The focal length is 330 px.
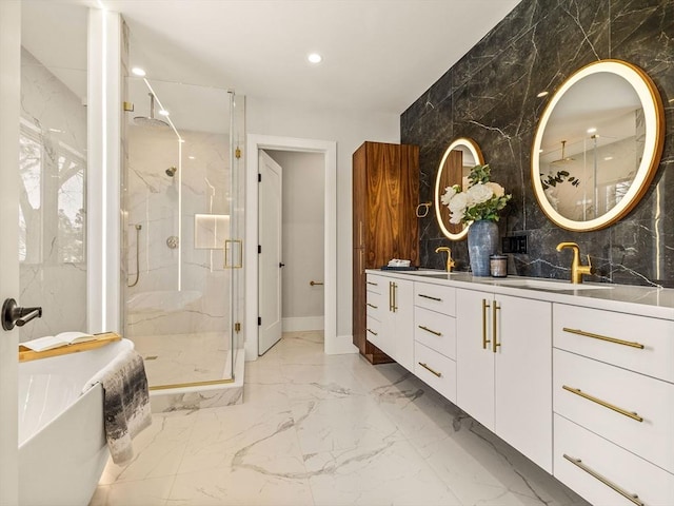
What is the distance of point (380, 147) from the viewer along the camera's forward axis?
10.5ft

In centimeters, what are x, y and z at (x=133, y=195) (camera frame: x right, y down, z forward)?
(-167, -47, 273)

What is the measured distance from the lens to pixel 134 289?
8.91 feet

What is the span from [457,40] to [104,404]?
9.65 feet

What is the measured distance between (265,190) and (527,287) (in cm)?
278

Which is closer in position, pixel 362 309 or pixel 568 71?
pixel 568 71

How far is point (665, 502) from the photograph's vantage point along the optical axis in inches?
33.1

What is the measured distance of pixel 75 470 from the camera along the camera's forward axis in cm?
109

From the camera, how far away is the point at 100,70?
219 cm

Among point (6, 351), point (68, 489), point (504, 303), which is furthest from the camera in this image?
point (504, 303)

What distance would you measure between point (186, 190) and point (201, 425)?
201 centimetres

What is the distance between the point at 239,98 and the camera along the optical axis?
3258mm

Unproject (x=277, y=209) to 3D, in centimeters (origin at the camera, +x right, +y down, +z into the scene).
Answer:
(-69, -51, 390)

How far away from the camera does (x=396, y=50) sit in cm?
251

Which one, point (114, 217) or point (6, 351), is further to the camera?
point (114, 217)

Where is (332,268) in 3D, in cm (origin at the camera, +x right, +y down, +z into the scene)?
(-5, 16, 345)

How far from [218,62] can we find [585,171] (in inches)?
105

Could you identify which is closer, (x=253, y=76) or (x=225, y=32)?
(x=225, y=32)

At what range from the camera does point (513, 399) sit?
1331 mm

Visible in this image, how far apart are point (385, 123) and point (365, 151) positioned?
29.1 inches

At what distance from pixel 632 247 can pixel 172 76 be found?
3464 mm

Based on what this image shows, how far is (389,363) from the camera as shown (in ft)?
10.3

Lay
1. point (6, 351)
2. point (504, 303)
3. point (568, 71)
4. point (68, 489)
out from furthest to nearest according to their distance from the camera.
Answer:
1. point (568, 71)
2. point (504, 303)
3. point (68, 489)
4. point (6, 351)
